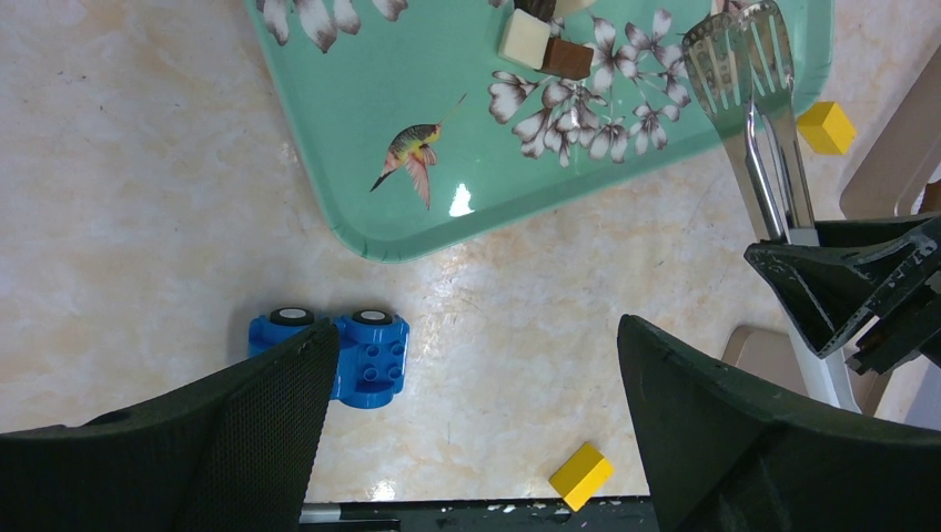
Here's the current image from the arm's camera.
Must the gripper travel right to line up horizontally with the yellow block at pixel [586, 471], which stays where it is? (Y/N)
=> Y.
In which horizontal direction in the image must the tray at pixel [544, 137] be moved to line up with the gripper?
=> Left.
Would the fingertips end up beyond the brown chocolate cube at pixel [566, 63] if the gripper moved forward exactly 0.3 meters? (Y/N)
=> Y.
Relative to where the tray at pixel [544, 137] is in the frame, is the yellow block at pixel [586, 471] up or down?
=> Down.
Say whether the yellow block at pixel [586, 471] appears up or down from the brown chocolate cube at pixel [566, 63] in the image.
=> Down.
